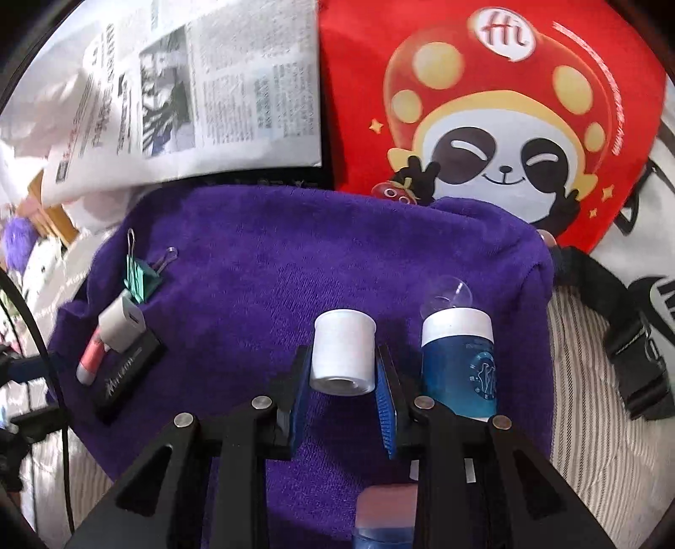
Give the depth of the white cap seen at column 344, row 357 relative to the camera.
A. 0.152 meters
B. 0.102 meters
Answer: B
Give the depth of the blue bottle seen at column 457, row 362 relative to the camera.
A. 0.165 meters
B. 0.093 meters
Answer: B
Give the depth of the point at column 242, row 310 relative to the camera.
A. 0.273 meters
B. 0.869 meters
C. 0.153 meters
D. 0.487 meters
Answer: C
Give the depth of the point at column 495, row 317 relative to the camera.
A. 0.133 meters
B. 0.623 meters
C. 0.287 meters
Answer: A
Give the depth of the point at column 343, row 324 relative to the camera.
A. 0.216 meters
B. 0.109 meters
Answer: B
Give the depth of the point at column 555, row 381 relative to the camera.
A. 0.116 meters
B. 0.194 meters
Answer: A
Give the depth of the point at column 248, row 88 relative to the camera.
A. 0.118 meters
B. 0.073 meters
Answer: A
How far does the point at column 212, row 313 lie from the point of view of this shot?
A. 0.228 meters
B. 0.153 meters
C. 0.103 meters
Answer: B
